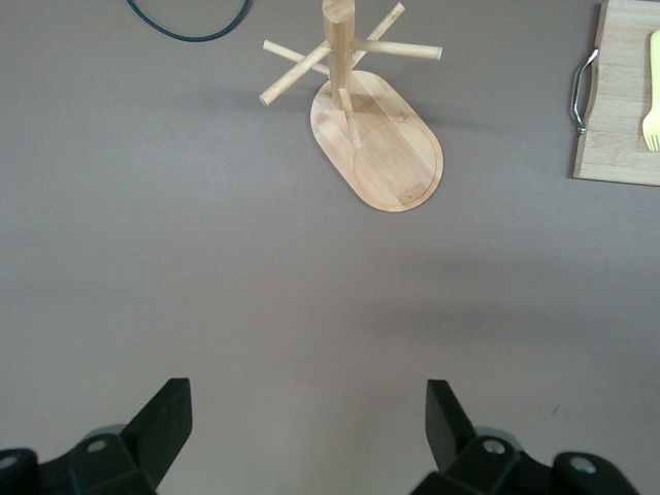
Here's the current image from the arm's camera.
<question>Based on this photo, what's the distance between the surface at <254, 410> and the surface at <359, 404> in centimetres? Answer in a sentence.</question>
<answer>It's about 16.8cm.</answer>
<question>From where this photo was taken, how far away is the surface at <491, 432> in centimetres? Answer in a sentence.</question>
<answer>That's 63.1cm.</answer>
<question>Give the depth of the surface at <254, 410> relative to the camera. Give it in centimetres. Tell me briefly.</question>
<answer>63.8cm, roughly.</answer>
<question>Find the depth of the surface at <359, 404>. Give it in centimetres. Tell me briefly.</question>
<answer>About 63.2cm.</answer>
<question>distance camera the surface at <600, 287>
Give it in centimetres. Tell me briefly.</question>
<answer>Close to 60.0cm.</answer>
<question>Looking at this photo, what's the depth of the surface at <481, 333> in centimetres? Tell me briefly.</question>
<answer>About 61.3cm from the camera.</answer>
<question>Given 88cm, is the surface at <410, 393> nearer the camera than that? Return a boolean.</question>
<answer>True</answer>
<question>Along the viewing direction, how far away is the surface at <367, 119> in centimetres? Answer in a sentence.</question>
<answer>The camera is 57.1cm from the surface at <367, 119>.</answer>
